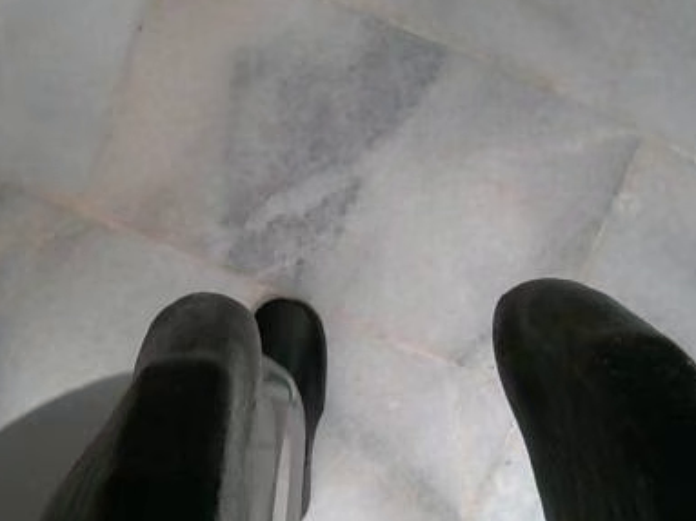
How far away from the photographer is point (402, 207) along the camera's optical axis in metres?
0.63

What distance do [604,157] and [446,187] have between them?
0.14 m

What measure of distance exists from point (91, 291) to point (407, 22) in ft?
1.18

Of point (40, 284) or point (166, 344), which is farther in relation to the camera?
point (40, 284)

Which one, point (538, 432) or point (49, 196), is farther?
point (49, 196)

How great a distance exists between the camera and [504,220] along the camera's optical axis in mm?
639

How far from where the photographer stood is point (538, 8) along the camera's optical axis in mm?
644

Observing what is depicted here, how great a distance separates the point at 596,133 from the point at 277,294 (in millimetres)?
307

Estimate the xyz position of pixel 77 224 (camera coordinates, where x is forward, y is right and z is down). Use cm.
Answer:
(62.0, -23.6, -3.2)

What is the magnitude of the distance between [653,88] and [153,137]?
43.2cm

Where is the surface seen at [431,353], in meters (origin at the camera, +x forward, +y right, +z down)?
(0.636, 0.071, 0.080)

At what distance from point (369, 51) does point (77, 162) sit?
0.888 ft

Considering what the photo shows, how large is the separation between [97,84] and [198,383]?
607 millimetres

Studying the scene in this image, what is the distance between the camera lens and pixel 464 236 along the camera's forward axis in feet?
2.09

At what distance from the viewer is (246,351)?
3.52 inches

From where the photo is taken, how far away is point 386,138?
0.63 meters

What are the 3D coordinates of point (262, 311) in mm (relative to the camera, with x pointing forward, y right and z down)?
(619, -73, 43)

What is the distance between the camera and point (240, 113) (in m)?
0.63

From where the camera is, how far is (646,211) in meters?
0.65

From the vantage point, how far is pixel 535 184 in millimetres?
641

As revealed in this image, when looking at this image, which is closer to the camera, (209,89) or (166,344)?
(166,344)
